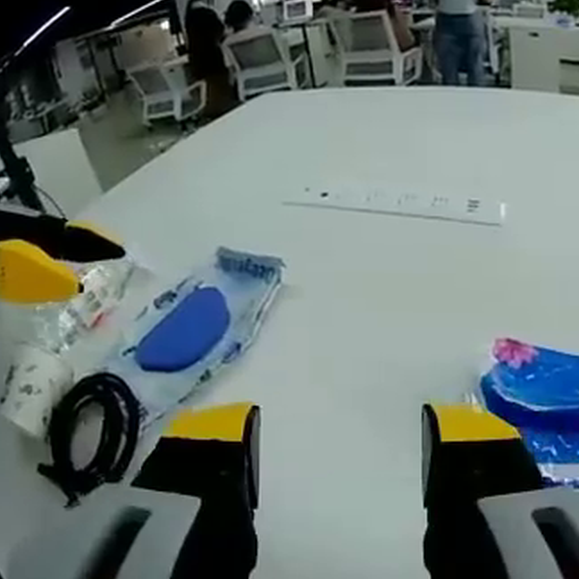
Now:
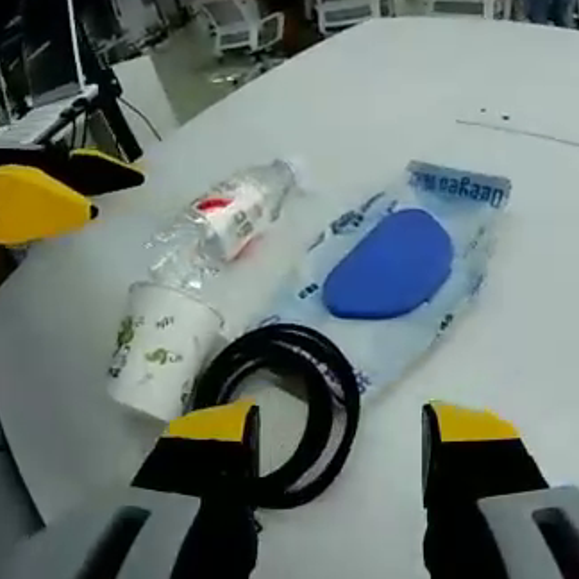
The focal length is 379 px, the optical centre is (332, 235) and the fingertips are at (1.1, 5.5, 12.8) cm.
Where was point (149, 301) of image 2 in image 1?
[23, 354]
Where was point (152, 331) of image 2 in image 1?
[24, 373]
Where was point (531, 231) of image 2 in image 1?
[306, 300]
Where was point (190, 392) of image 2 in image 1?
[49, 416]
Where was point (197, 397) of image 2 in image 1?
[52, 420]
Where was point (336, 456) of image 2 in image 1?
[119, 462]
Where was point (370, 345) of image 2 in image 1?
[154, 390]
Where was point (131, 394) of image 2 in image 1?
[10, 412]
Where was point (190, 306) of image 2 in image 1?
[47, 358]
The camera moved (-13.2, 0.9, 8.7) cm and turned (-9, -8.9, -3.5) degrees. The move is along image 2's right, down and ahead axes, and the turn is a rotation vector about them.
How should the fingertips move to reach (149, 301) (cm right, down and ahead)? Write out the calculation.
Same point in image 1: (23, 354)
Lens distortion: too large to triangulate
Depth ~ 21.5 cm
Right of the camera ~ -11.5 cm
Down from the camera ~ 4.1 cm
From the fingertips = (right, down, depth) - fingertips = (-11.5, 4.1, 21.5) - (1.1, 5.5, 12.8) = (-12.6, -1.4, 8.7) cm
Between the fingers? no
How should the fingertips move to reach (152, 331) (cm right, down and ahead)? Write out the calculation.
Same point in image 1: (24, 373)
Lens distortion: too large to triangulate
Depth ~ 20.2 cm
Right of the camera ~ -10.7 cm
Down from the camera ~ 5.7 cm
From the fingertips = (right, down, depth) - fingertips = (-10.7, 5.7, 20.2) - (1.1, 5.5, 12.8) = (-11.8, 0.2, 7.4) cm
Between the fingers? no
